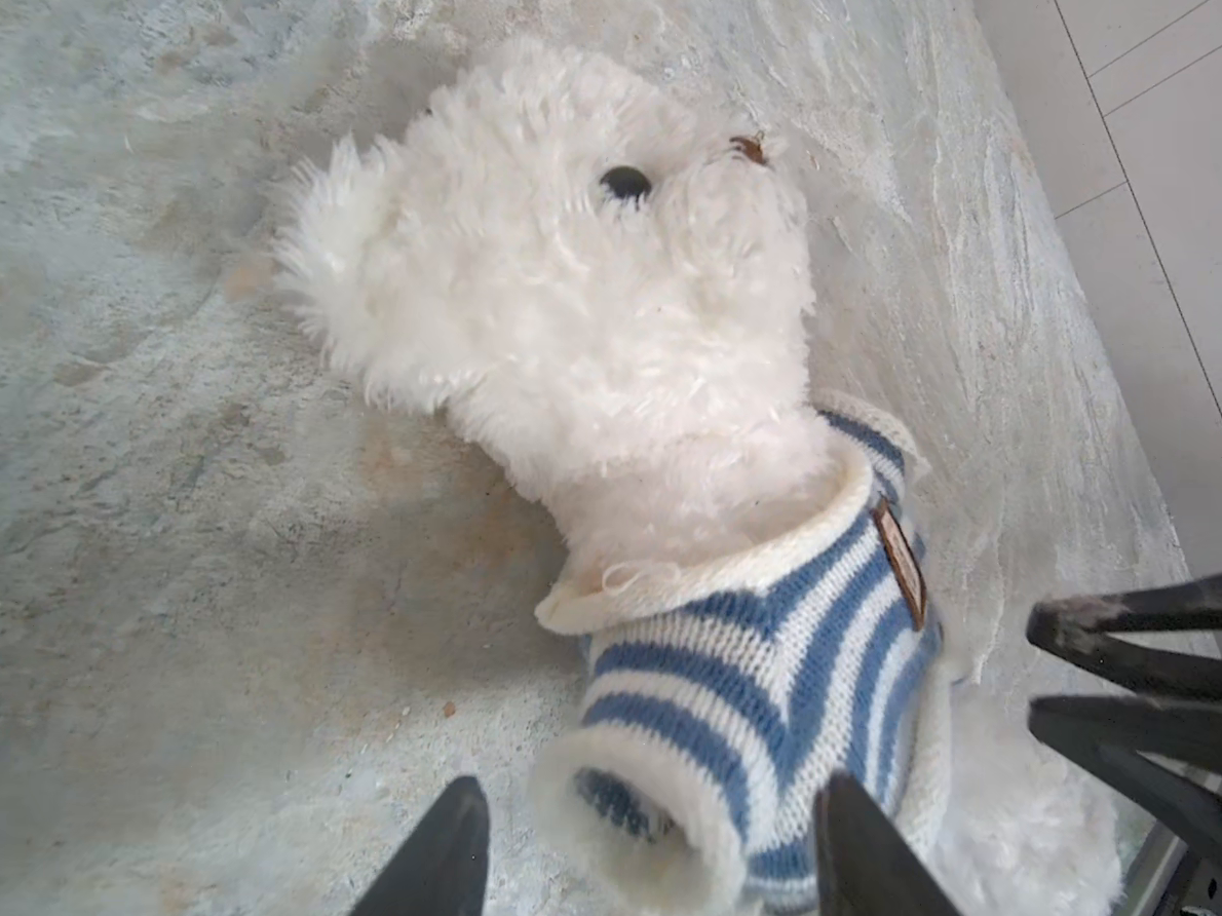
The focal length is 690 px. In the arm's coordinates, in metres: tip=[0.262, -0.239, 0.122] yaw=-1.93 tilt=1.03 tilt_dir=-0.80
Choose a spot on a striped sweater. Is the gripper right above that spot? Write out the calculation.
Striped sweater: at (756, 690)
Spot straight below the gripper: (384, 783)
Offset right in the image ~ 0.042 m
Offset up in the image ~ 0.017 m
Image right, in the arm's axes = (cos(yaw), sin(yaw)) = (cos(-1.93), sin(-1.93)) = (-0.352, -0.936)
Image up, in the arm's axes = (-sin(yaw), cos(yaw)) = (0.936, -0.352)
Move = offset right * image right + offset up * image up = 0.042 * (-0.352, -0.936) + 0.017 * (0.936, -0.352) = (0.001, -0.045) m
Target = tip + move = (0.262, -0.239) + (0.001, -0.045) = (0.263, -0.284) m
Length of the move = sqrt(0.001**2 + (-0.045)**2) = 0.045 m
Lined up (within 0.02 m)? 0.045 >= 0.02, so no
